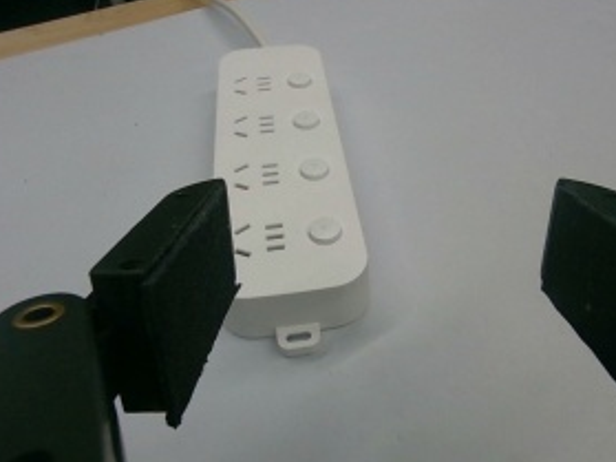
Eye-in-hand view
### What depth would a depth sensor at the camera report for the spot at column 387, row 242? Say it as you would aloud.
Twenty-five centimetres.

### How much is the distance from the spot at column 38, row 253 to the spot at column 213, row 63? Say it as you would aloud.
Twenty centimetres.

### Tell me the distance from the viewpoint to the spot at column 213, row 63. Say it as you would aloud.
Thirty-eight centimetres.

